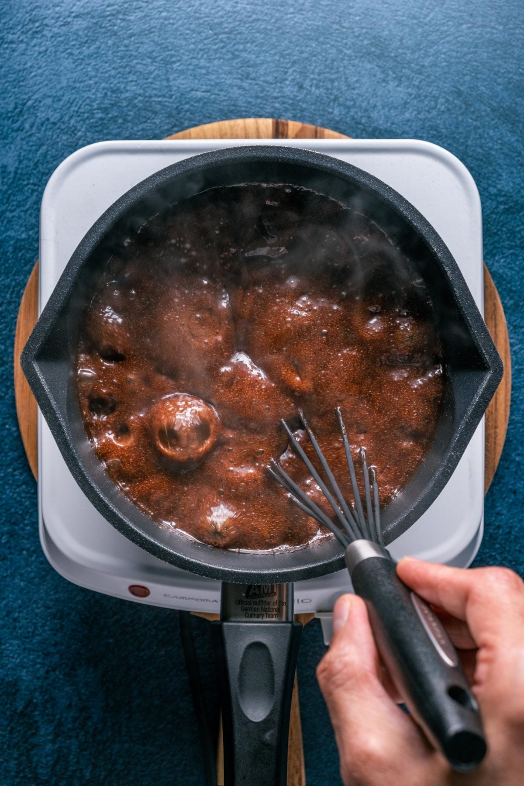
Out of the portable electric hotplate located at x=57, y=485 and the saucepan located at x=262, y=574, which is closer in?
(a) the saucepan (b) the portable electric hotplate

a

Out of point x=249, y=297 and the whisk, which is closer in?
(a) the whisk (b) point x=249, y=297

a

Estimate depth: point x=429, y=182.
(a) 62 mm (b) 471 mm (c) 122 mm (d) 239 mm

b

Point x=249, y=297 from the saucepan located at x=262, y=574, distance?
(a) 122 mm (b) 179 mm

a

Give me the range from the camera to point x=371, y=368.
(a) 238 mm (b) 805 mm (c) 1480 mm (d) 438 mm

d

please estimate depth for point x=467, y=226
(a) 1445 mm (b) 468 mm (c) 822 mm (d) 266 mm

b

